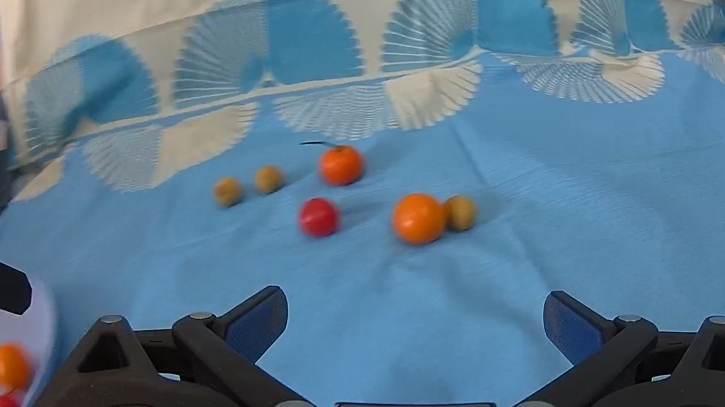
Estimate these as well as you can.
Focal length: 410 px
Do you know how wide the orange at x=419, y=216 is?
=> around 3.9 cm
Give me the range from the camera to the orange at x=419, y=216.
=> around 28.6 cm
